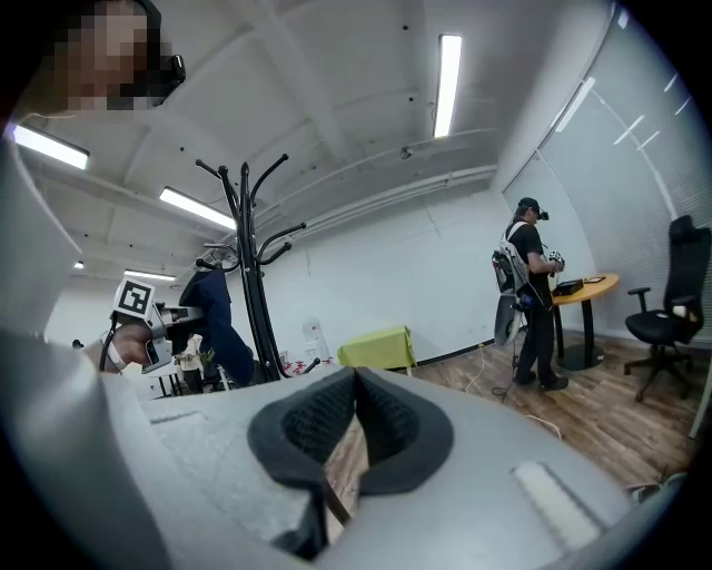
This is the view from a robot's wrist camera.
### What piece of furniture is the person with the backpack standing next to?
The person is standing next to a small table with a wooden-looking top.

### How much more remote from the camera is the spot at (324, 182) than the spot at (375, 428) in feet? Round it. Just the number.
9

### Is the coat rack at pixel (254, 278) less than 2 feet away from where the picture was taken?
Yes.

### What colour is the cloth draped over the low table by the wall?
The cloth is yellow-green.

### How far is the spot at (446, 337) from where the picture was taken in feet? Round it. Just the number.
8

### For the log: distance between the spot at (324, 182) and the coat rack at pixel (254, 278) in feet? Round it. Just the number.
10

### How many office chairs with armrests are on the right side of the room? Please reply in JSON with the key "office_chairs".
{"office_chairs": 1}

